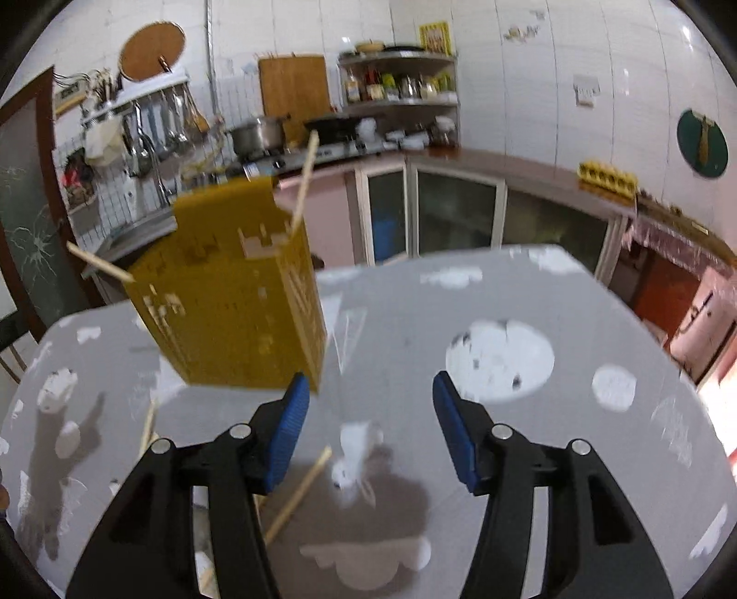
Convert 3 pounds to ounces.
3 pounds equals 48 ounces.
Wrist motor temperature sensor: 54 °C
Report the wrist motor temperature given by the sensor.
The wrist motor temperature is 54 °C.
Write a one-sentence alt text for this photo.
A dark two-fingered gripper with blue tips reaches over a grey patterned table holding a yellow box and thin sticks in a tiled kitchen.
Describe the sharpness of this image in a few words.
Somewhat soft and grainy
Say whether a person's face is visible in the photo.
No
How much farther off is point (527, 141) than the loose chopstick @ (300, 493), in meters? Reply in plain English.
Something like 1.095 m.
